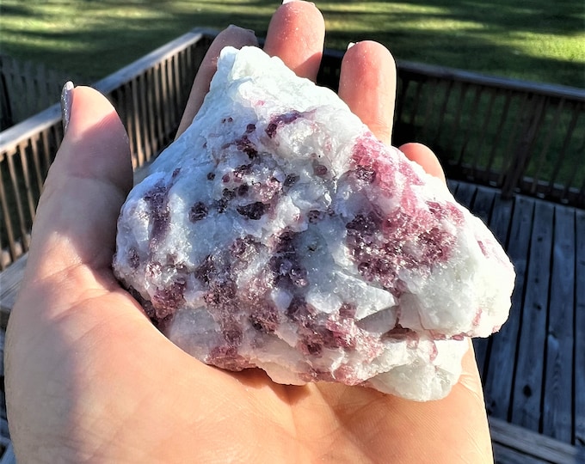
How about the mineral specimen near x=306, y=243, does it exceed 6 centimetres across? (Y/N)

Y

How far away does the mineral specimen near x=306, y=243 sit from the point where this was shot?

Roughly 21.1 centimetres

